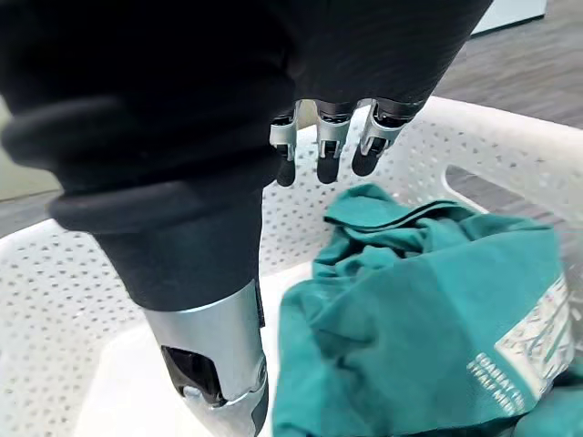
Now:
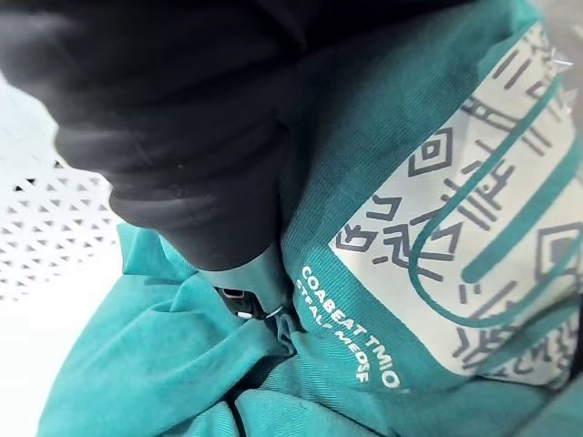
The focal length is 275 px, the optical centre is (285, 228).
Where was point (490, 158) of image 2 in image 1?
[556, 338]
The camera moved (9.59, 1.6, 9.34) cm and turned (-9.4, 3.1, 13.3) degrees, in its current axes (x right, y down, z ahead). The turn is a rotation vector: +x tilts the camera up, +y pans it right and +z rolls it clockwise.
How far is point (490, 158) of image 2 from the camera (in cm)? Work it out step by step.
In image 1: (556, 338)
Lens distortion: small
Without the rotation = (556, 338) rotated by (9.4, -3.1, -13.3) degrees = (532, 228)
Disparity in y = 228 - 158 = 70 px
Pixels from centre = 228 - 228 = 0 px
Depth = (focal length * move down - pixels from centre * move ahead) / disparity = (275 * 1.6 - 0 * 9.34) / 70 = (440 - 0) / 70 = 440 / 70 = 6.3 cm
